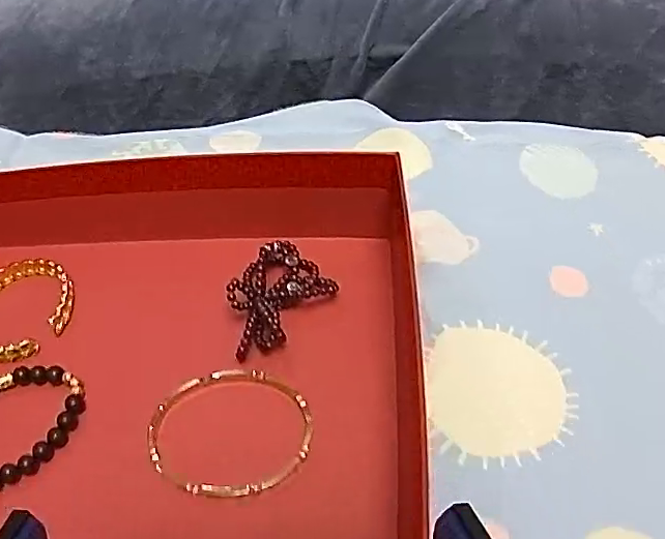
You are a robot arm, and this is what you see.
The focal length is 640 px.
camera to point (132,216) distance pls
Report lengths in cm. Approx. 29.5 centimeters
Is the camera closer to point (402,8) than to point (21,363)? Return a boolean. False
How far does point (359,40) lie from the point of view of this shot? Report lengths in cm. Approx. 73.2 centimeters
distance from camera to point (84,23)? Report lengths in cm. Approx. 71.1 centimeters
Distance from camera: which is greater, point (323,27) or point (211,429)? Point (323,27)
Measure point (359,40) to point (211,429), straight line. Report lengths in cm. Approx. 60.7 centimeters
What's the spatial distance between point (402,8) and point (84,23)? Report lengths in cm. Approx. 38.2 centimeters
Roughly how far is point (132,216) from point (21,363) in the actual scene? Report lengths in cm. Approx. 8.7 centimeters
